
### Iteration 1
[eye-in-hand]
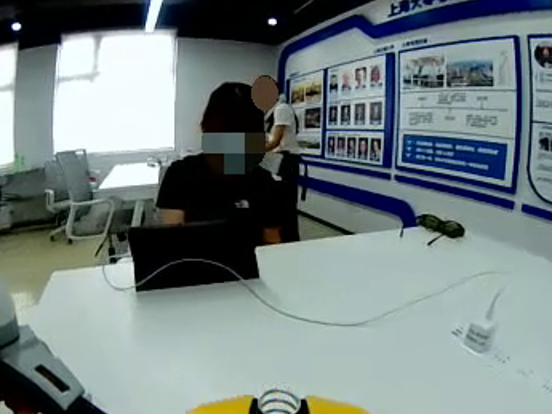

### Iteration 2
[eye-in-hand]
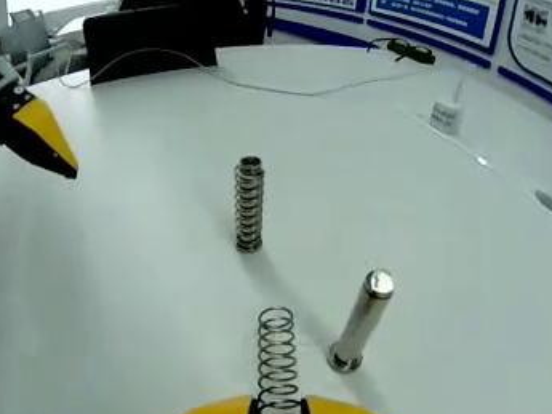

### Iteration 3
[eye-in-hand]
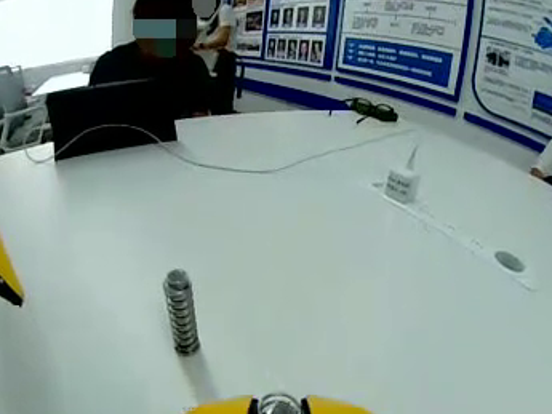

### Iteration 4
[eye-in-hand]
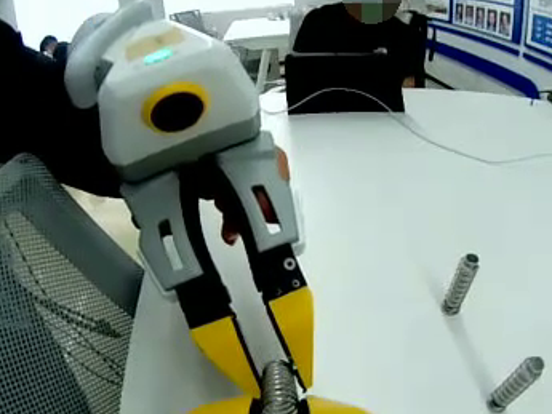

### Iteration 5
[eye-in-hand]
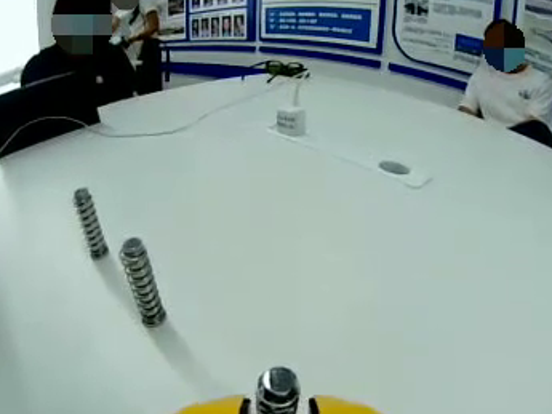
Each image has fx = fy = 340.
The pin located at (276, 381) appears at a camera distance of 0.10 metres.
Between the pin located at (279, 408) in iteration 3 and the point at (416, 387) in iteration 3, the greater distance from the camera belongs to the point at (416, 387) in iteration 3.
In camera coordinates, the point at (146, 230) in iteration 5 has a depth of 0.28 metres.
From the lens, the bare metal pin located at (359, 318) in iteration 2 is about 0.12 metres away.
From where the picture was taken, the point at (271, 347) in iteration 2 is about 0.15 metres away.
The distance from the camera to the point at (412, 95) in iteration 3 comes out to 2.20 metres.
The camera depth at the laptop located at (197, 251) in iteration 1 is 0.56 metres.
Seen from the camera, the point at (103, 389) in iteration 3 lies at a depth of 0.15 metres.
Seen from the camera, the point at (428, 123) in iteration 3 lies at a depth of 2.16 metres.
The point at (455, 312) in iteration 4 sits 0.24 metres from the camera.
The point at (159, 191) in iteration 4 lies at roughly 0.17 metres from the camera.
